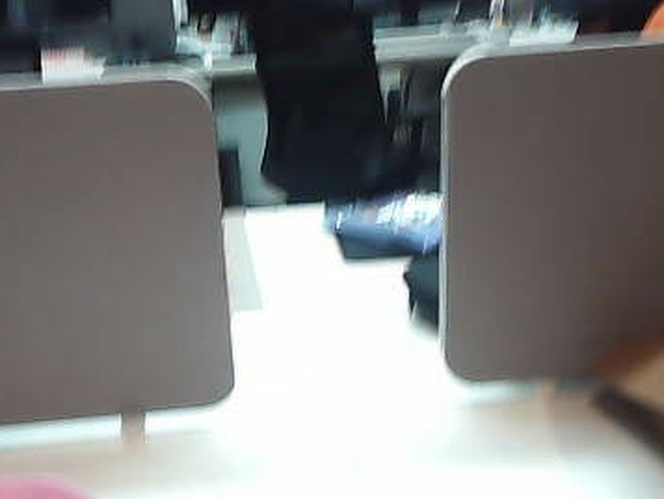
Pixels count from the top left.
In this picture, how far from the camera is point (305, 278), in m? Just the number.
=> 1.19
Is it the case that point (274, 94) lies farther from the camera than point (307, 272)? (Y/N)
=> Y
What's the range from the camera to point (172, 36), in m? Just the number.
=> 4.20
